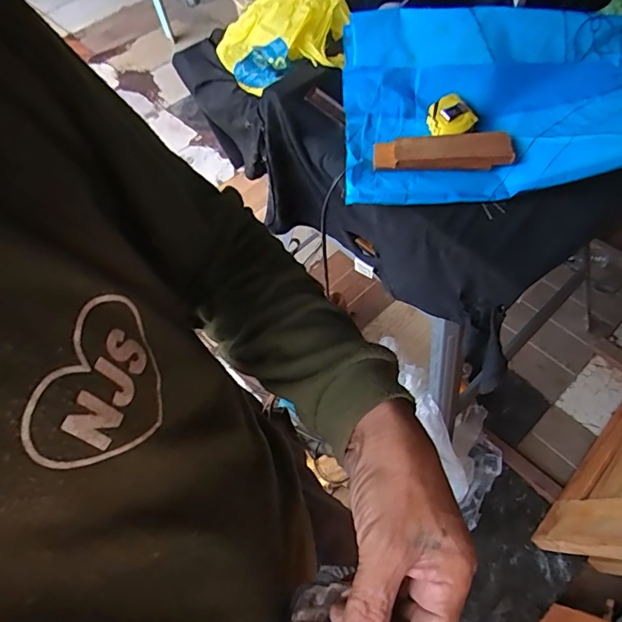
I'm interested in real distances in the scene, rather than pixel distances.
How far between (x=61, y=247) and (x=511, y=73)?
67.5cm

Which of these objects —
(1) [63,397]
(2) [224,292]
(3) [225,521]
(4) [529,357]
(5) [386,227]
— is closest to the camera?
(1) [63,397]

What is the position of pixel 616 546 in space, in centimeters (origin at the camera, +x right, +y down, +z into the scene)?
(56.9, 43.9, 77.2)

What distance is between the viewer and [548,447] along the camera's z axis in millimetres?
1243

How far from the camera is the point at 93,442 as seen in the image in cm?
19.3

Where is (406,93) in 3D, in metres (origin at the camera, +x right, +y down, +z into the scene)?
(0.143, -0.314, 0.684)

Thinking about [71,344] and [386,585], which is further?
[386,585]

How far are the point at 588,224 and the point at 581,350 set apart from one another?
3.296 feet

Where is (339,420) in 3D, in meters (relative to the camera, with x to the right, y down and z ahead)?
(0.020, 0.069, 0.286)

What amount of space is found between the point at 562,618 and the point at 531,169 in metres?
0.961

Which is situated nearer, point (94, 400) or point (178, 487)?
point (94, 400)

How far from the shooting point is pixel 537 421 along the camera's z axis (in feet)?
4.235

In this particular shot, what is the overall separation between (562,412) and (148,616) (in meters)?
1.370

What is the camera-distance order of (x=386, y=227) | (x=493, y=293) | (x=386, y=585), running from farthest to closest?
(x=386, y=227) → (x=493, y=293) → (x=386, y=585)

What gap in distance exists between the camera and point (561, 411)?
4.239ft

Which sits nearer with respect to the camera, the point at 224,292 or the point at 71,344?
the point at 71,344

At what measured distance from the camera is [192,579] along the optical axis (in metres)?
0.230

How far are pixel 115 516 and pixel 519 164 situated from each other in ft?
1.993

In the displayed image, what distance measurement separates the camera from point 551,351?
1385mm

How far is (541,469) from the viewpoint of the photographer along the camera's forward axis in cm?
120.0

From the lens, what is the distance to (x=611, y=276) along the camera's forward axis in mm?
1493

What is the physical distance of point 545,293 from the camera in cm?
147.0

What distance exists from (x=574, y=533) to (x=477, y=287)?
0.699 metres
